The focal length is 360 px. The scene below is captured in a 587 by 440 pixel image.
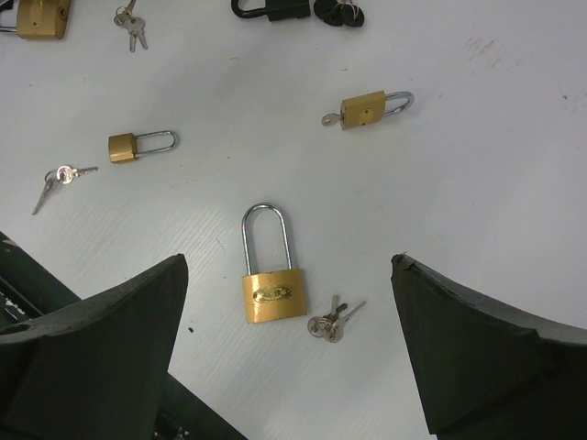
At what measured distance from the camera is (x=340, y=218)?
0.36 m

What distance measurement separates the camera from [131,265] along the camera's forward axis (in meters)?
0.37

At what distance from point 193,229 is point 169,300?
0.25 metres

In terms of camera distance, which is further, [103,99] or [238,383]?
[103,99]

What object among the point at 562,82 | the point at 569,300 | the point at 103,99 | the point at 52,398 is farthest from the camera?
the point at 103,99

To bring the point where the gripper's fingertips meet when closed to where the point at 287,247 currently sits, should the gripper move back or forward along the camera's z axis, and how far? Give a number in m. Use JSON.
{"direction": "forward", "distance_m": 0.205}

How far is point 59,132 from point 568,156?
1.780 feet

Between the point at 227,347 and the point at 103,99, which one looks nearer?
the point at 227,347

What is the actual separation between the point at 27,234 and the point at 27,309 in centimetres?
8.0

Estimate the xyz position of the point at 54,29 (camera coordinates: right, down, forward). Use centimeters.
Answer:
(-27.9, -22.3, 41.3)

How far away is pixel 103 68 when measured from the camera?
0.41 metres

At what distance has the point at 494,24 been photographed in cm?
38.4

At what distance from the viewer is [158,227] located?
0.37 metres

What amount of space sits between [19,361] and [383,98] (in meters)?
0.33

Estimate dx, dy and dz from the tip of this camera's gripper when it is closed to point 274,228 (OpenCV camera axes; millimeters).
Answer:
(-17, -9, 212)

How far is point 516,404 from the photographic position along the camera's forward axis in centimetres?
6.9

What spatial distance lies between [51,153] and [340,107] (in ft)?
1.07

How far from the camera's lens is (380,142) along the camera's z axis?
0.37 m

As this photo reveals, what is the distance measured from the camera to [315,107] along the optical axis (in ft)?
1.26

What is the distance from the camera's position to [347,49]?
39.2 centimetres

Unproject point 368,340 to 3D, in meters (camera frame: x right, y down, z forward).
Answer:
(0.070, 0.112, 0.334)

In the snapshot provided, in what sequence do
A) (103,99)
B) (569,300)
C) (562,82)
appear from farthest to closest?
(103,99), (562,82), (569,300)

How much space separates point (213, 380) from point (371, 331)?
158 millimetres

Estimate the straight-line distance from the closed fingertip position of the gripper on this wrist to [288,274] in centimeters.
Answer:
19.2

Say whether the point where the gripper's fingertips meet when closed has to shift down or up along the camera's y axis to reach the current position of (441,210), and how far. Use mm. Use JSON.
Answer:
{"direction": "up", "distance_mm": 28}

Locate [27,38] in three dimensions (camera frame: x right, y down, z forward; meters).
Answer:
(-0.322, -0.221, 0.429)

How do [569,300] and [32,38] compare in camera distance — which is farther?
[32,38]
